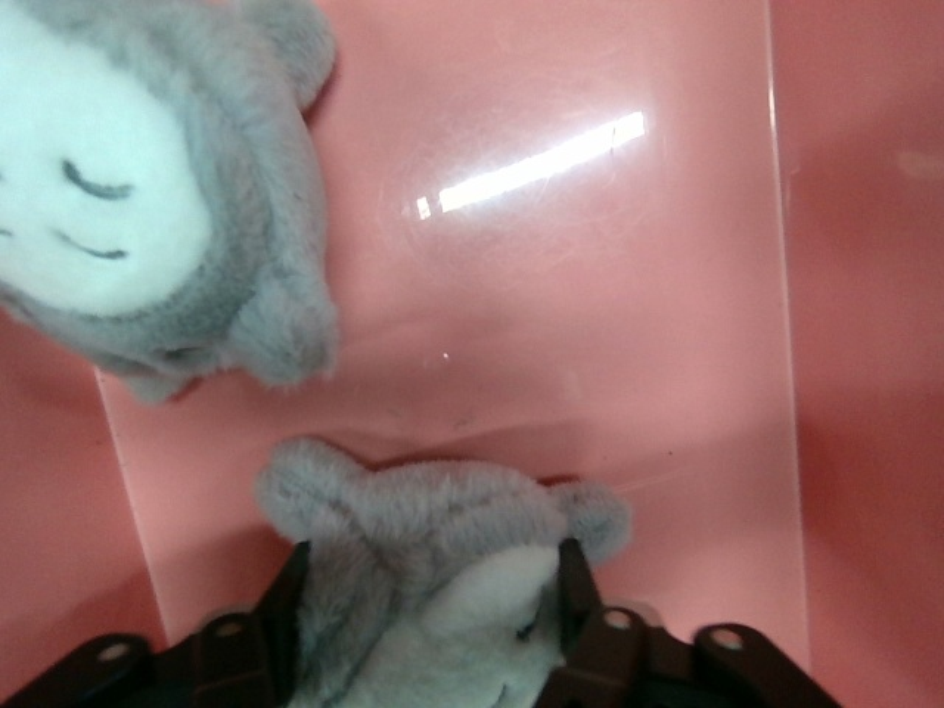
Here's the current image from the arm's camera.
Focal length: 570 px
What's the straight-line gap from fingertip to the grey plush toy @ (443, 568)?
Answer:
2.5 cm
